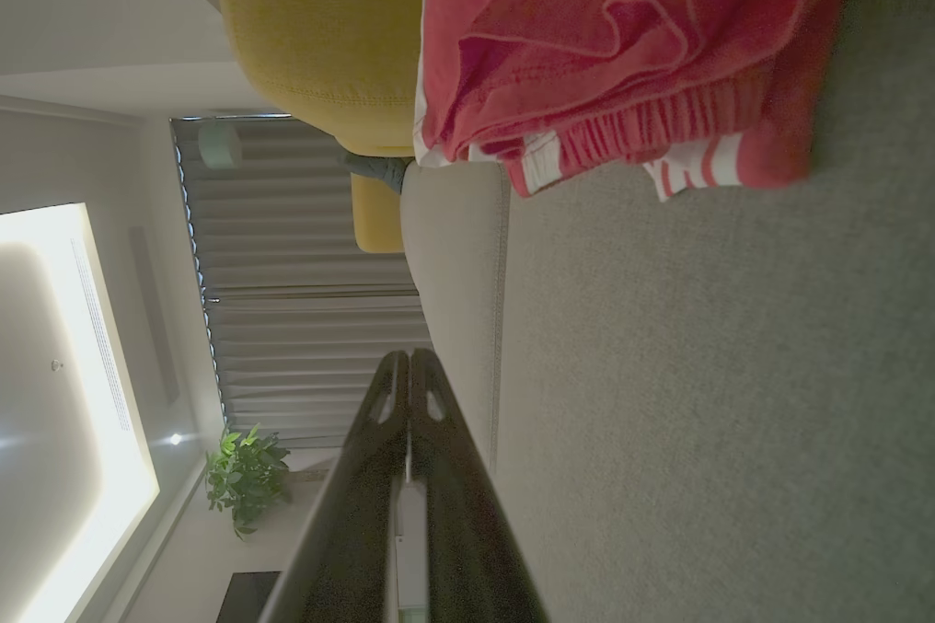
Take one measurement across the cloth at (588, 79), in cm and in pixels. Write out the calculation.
Actual span ≈ 14.2 cm
Edges: (418, 79), (820, 79)
Span in pixels = 820 − 418 = 402 px
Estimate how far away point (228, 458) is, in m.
3.708
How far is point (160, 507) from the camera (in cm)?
371.0
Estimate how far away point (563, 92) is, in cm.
12.7
